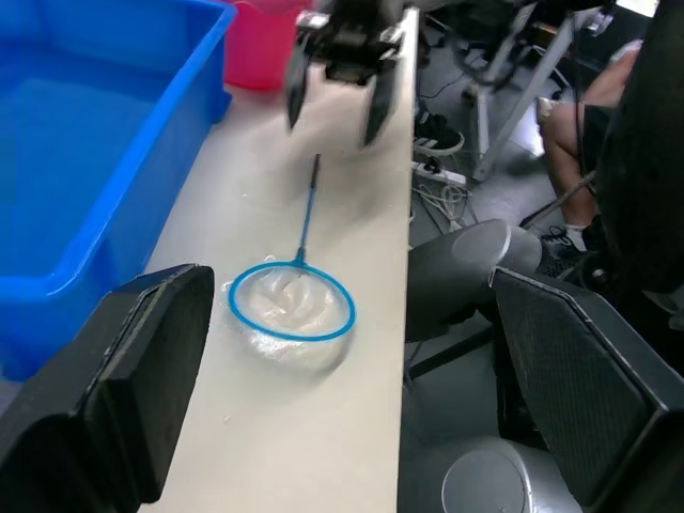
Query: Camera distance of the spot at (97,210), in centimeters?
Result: around 17.4 cm
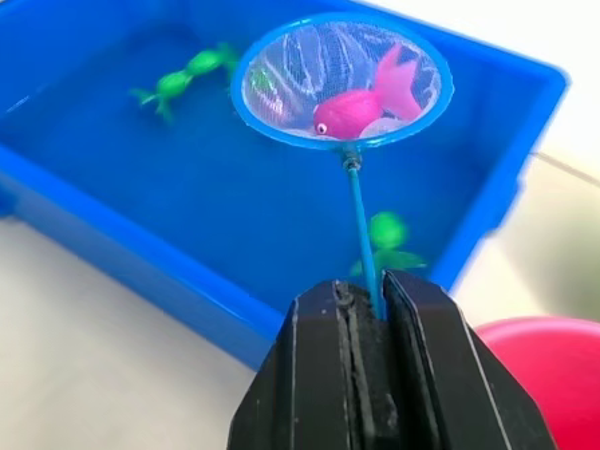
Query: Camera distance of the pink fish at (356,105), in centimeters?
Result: around 18.7 cm
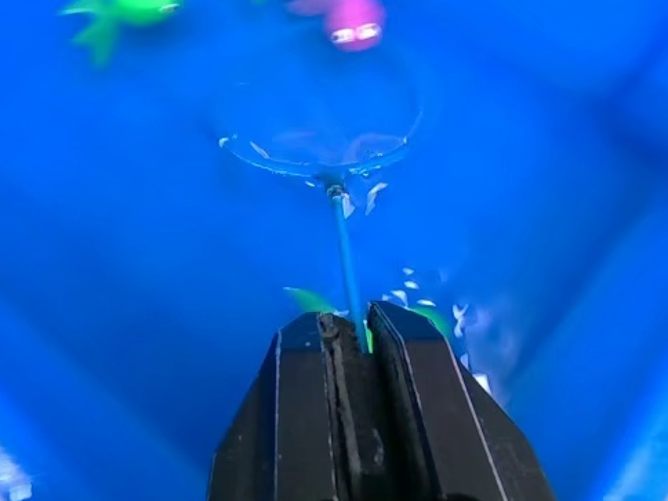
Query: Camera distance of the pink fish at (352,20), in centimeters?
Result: around 18.5 cm
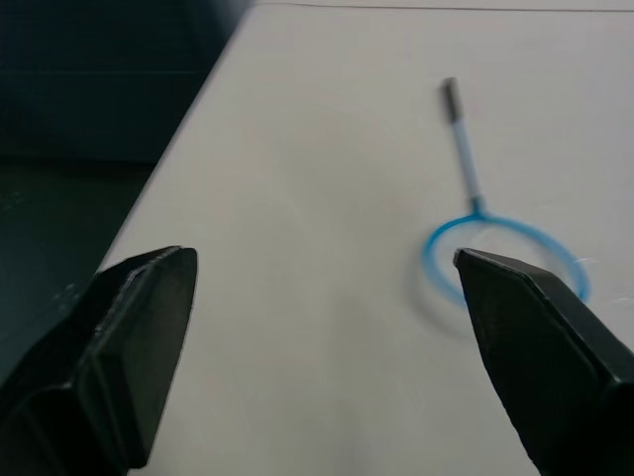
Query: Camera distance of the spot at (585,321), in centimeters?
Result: around 6.3 cm
